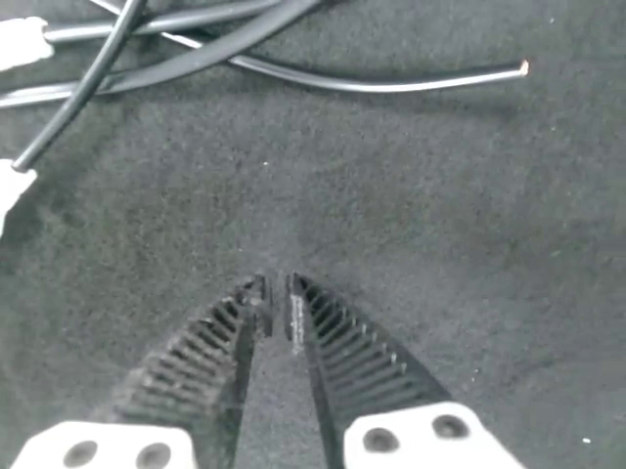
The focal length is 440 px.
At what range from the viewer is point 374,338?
101mm

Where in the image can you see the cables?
[187,58]

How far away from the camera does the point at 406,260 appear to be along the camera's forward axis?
138 millimetres

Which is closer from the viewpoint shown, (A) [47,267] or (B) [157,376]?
(B) [157,376]

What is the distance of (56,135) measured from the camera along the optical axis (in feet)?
0.37

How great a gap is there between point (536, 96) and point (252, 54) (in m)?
0.08

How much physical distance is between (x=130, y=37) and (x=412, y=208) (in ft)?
0.30

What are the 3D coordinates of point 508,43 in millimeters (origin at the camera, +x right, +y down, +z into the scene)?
(53, -49, 118)

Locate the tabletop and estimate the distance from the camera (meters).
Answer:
[440, 195], 0.131 meters

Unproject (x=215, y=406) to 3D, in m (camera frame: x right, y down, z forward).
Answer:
(-0.017, 0.034, 0.083)

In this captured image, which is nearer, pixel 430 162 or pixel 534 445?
pixel 430 162

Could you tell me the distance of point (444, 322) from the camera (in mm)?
145

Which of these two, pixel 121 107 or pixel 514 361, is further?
pixel 514 361

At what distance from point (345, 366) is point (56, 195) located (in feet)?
0.32

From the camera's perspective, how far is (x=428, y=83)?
0.12m

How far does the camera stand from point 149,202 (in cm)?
13.2

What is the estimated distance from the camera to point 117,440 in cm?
7.3

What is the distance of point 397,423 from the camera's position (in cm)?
7.6

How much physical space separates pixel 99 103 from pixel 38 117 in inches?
0.70
